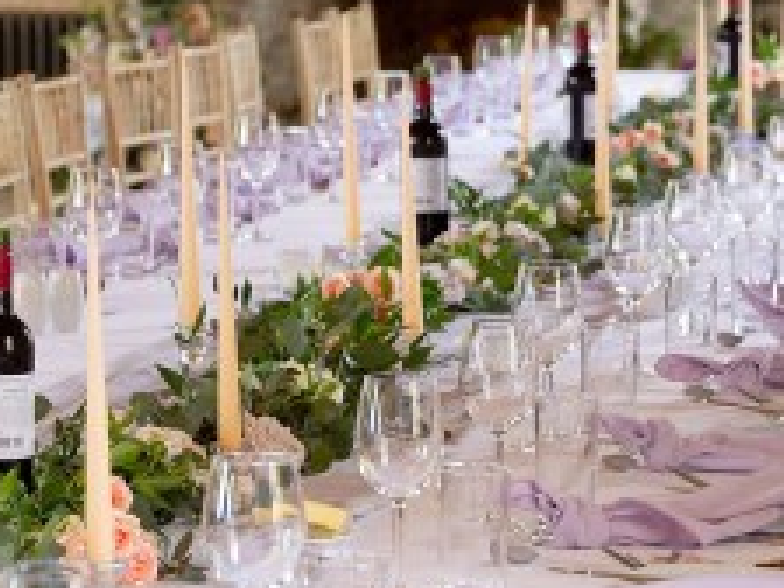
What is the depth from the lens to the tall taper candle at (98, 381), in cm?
304.4
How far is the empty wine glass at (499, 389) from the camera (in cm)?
416.4
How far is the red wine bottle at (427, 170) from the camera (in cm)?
621.1
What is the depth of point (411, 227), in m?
4.64
